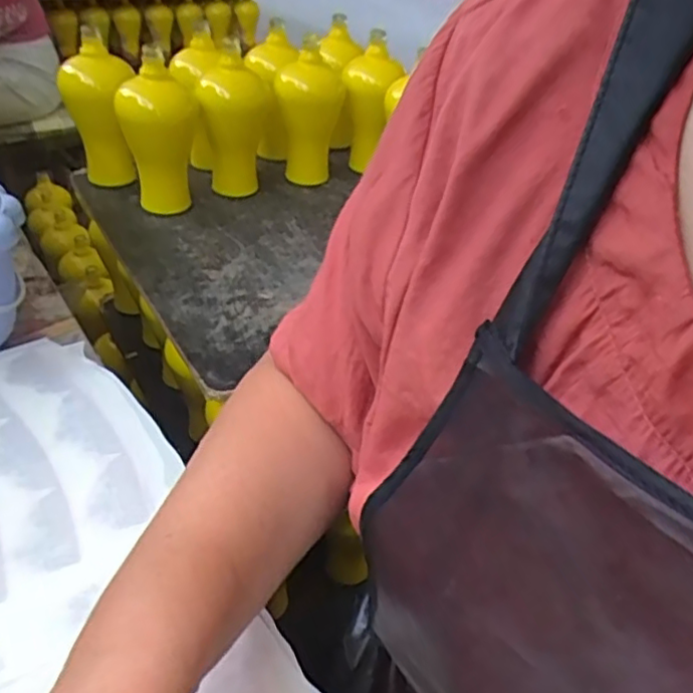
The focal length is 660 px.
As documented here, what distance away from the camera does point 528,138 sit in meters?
0.22

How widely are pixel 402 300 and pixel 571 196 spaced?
75 mm

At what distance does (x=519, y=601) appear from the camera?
0.22m

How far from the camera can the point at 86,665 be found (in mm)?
222

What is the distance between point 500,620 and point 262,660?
6.94 inches

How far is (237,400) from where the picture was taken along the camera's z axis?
1.196 ft

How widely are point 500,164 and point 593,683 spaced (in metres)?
0.17

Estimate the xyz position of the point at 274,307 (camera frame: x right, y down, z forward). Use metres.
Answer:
(-0.083, -0.045, 0.765)

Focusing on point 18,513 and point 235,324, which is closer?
point 18,513

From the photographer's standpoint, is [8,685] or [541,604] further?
[8,685]

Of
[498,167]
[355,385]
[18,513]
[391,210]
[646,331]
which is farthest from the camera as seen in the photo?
[18,513]

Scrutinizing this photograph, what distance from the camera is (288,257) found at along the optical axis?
88.1 cm

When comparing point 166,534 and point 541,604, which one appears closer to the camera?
point 541,604

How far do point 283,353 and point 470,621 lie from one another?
0.18m

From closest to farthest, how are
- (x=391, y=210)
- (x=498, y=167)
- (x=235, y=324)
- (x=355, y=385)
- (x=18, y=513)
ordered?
(x=498, y=167)
(x=391, y=210)
(x=355, y=385)
(x=18, y=513)
(x=235, y=324)

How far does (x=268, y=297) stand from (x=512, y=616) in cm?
60.8

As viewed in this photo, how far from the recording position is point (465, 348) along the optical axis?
0.25 m

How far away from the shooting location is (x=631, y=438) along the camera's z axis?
0.20m

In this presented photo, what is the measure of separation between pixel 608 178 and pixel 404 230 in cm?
7.8

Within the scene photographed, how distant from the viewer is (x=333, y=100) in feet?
3.41

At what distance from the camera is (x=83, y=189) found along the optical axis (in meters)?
1.06

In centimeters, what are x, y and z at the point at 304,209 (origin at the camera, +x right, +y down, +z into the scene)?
(-6.3, -20.8, 99.9)

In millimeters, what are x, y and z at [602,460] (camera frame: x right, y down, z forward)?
(76, 34, 196)
